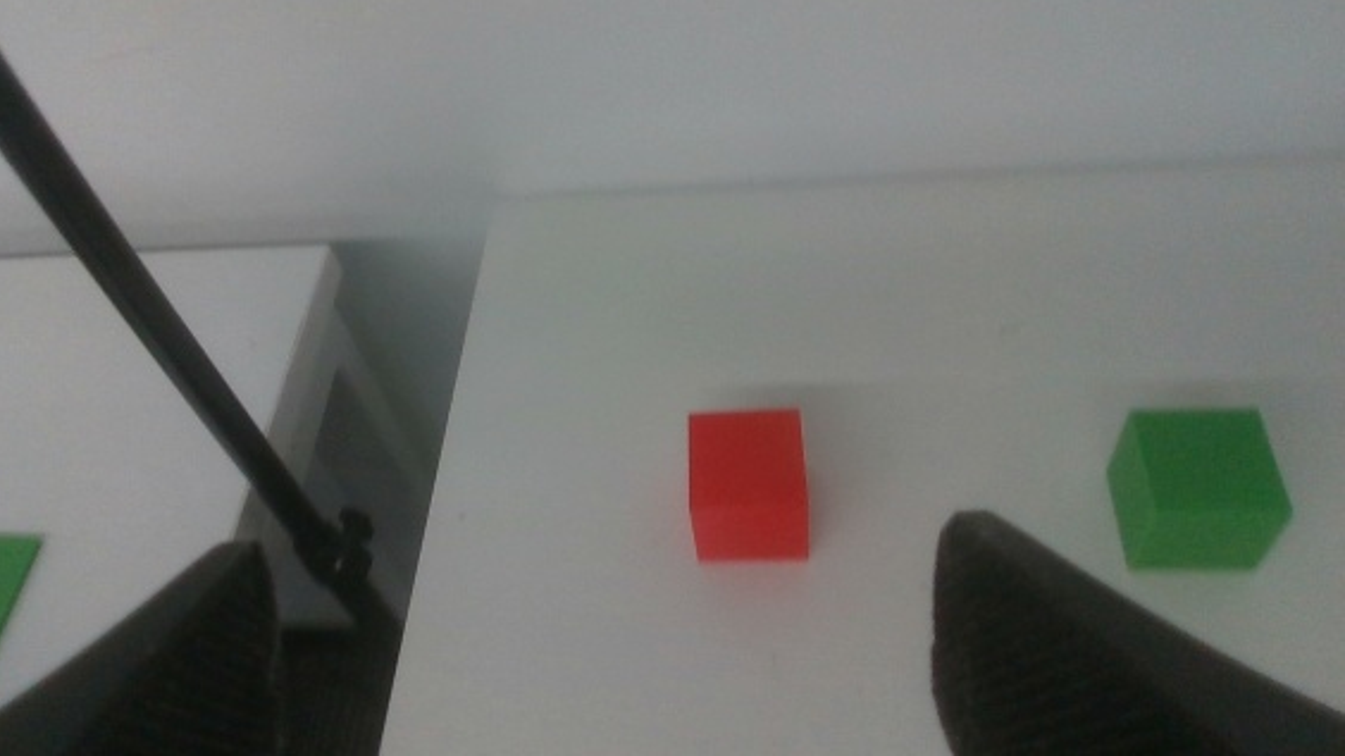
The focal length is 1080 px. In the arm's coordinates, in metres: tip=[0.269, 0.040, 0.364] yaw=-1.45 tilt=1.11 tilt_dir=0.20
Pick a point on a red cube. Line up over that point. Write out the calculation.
Red cube: pixel (750, 494)
Where the gripper would land: below the image
Offset right in the image: about 0.016 m
Offset up in the image: about 0.184 m
Image right, in the arm's axes = (cos(yaw), sin(yaw)) = (cos(-1.45), sin(-1.45)) = (0.121, -0.993)
Image up, in the arm's axes = (-sin(yaw), cos(yaw)) = (0.993, 0.121)
Move = offset right * image right + offset up * image up = 0.016 * (0.121, -0.993) + 0.184 * (0.993, 0.121) = (0.185, 0.006) m
Target = tip + move = (0.269, 0.040) + (0.185, 0.006) = (0.454, 0.046) m
Distance to move = sqrt(0.185^2 + 0.006^2) = 0.185 m
Lined up already (within 0.02 m)? 0.185 >= 0.02, so no
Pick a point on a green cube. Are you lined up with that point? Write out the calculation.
Green cube: pixel (1198, 492)
Where the gripper would land: below the image
Offset right in the image: about 0.186 m
Offset up in the image: about 0.164 m
Image right, in the arm's axes = (cos(yaw), sin(yaw)) = (cos(-1.45), sin(-1.45)) = (0.121, -0.993)
Image up, in the arm's axes = (-sin(yaw), cos(yaw)) = (0.993, 0.121)
Move = offset right * image right + offset up * image up = 0.186 * (0.121, -0.993) + 0.164 * (0.993, 0.121) = (0.185, -0.165) m
Target = tip + move = (0.269, 0.040) + (0.185, -0.165) = (0.454, -0.125) m
Distance to move = sqrt(0.185^2 + (-0.165)^2) = 0.248 m
Lined up (within 0.02 m)? 0.248 >= 0.02, so no
